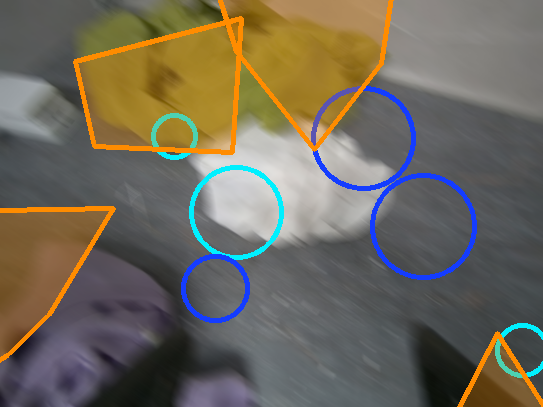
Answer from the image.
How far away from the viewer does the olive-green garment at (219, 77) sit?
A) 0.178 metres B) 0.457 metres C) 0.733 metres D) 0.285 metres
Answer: D) 0.285 metres
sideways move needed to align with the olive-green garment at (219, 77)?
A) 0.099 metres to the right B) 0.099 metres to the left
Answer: B) 0.099 metres to the left
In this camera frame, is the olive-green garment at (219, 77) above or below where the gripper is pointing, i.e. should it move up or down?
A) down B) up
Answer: B) up
